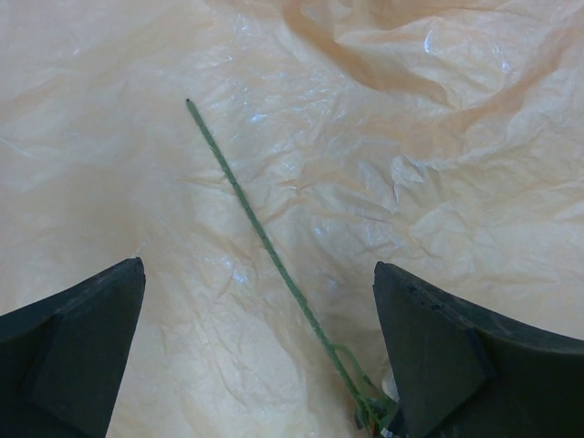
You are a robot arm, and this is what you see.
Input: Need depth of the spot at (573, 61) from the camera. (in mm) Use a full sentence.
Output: The spot at (573, 61) is at a depth of 298 mm.
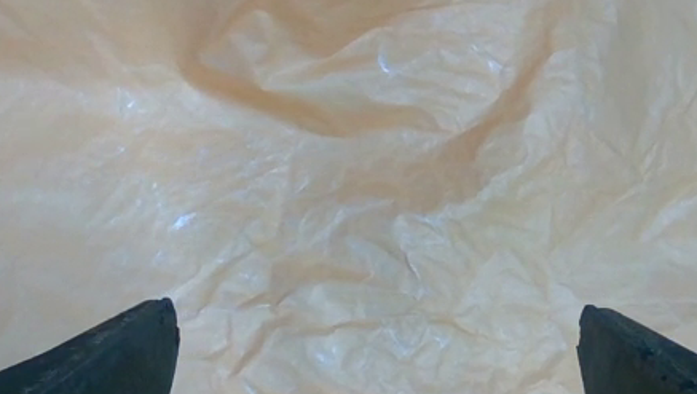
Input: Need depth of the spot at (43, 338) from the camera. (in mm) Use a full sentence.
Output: The spot at (43, 338) is at a depth of 350 mm.
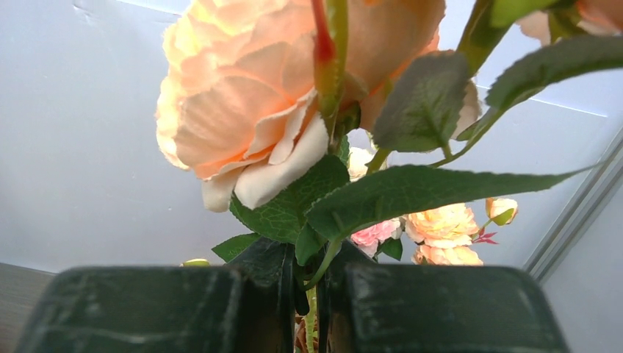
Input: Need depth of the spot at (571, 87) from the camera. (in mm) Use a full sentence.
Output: The spot at (571, 87) is at a depth of 452 mm.
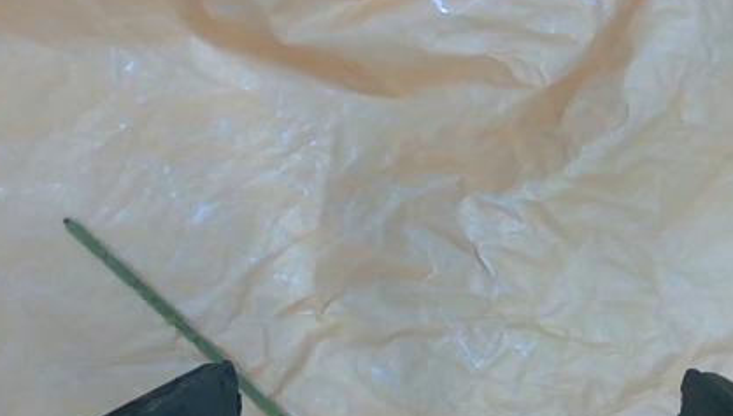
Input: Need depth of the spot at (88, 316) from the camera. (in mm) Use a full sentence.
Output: The spot at (88, 316) is at a depth of 340 mm.
